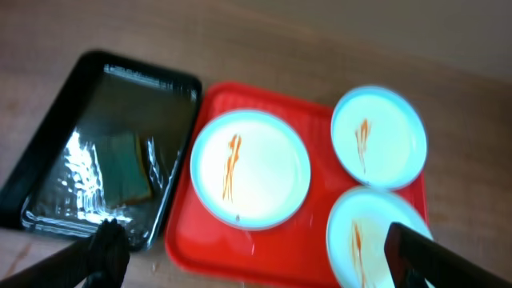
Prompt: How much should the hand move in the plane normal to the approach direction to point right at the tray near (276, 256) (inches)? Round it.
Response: right 1in, down 9in

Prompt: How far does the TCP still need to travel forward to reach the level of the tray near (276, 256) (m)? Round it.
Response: 0.19m

